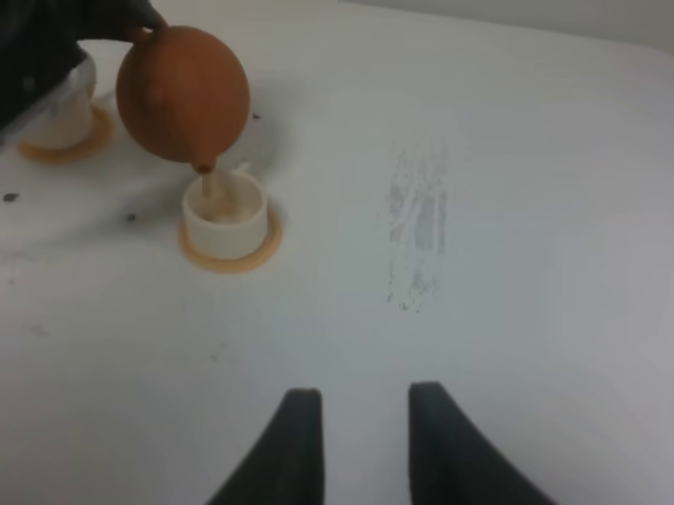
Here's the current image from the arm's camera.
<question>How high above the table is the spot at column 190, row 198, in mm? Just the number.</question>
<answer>38</answer>
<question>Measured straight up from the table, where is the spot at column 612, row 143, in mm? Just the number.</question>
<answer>0</answer>
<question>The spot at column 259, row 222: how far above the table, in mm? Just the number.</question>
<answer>32</answer>
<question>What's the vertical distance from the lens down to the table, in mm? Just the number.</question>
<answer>358</answer>
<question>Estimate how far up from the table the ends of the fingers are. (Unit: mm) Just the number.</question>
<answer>248</answer>
